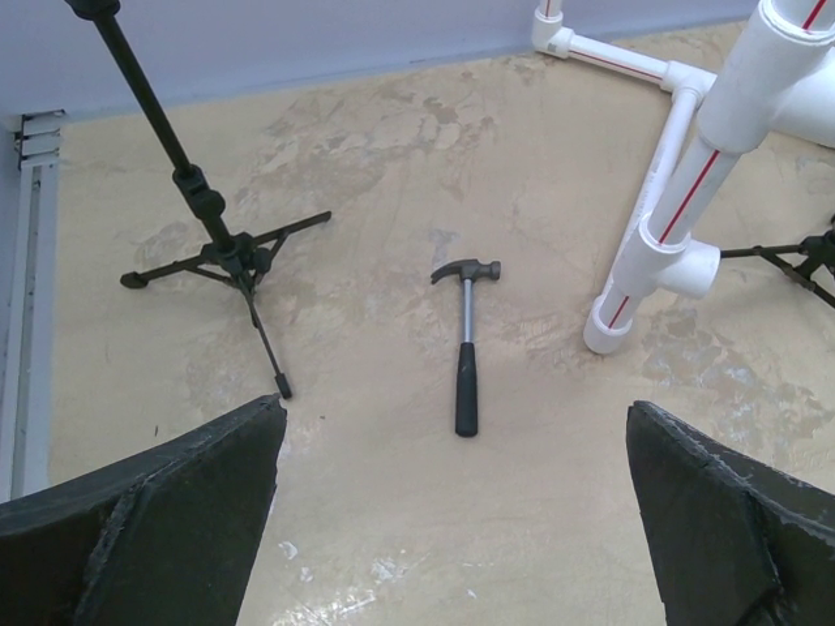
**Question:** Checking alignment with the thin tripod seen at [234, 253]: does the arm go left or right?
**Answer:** Left.

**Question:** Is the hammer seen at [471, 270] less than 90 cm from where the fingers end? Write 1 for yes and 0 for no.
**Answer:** 1

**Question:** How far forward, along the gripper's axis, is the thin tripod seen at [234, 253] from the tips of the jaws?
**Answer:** Approximately 25.1 cm.

